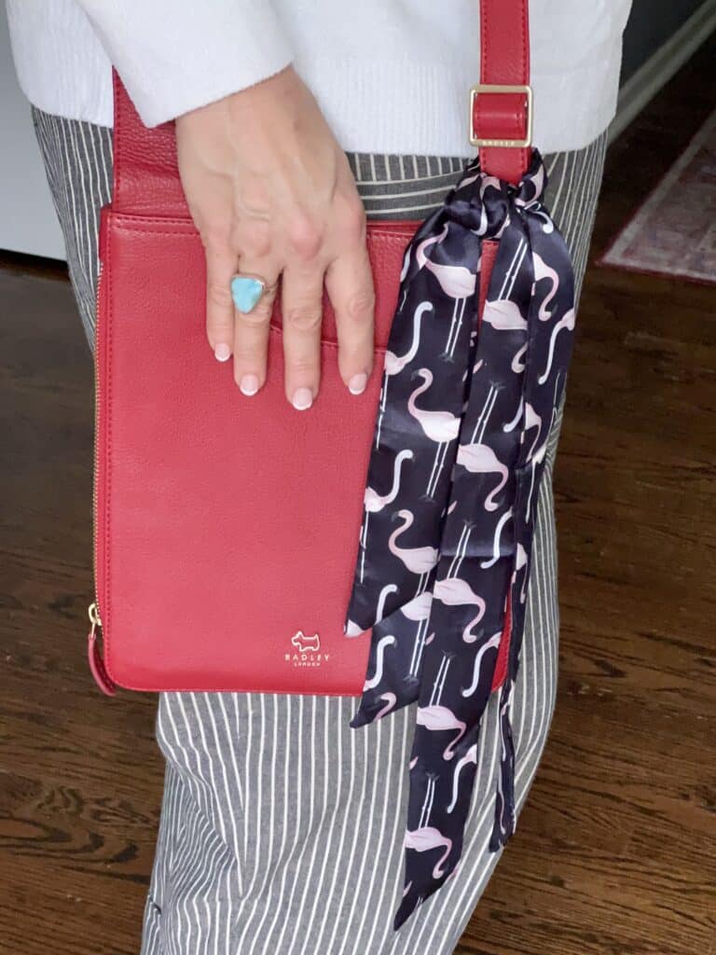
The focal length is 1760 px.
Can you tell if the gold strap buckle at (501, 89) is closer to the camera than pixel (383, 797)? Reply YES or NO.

YES

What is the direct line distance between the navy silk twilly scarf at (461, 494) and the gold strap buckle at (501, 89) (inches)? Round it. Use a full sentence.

The straight-line distance between the navy silk twilly scarf at (461, 494) and the gold strap buckle at (501, 89) is 9 in.

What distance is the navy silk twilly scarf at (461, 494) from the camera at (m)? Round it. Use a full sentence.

Along the camera's viewing axis, the navy silk twilly scarf at (461, 494) is 0.97 m out.

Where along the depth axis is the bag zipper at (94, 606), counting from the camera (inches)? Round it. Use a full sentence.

The distance between the lens and the bag zipper at (94, 606) is 42 in.

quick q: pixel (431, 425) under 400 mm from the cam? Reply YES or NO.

NO

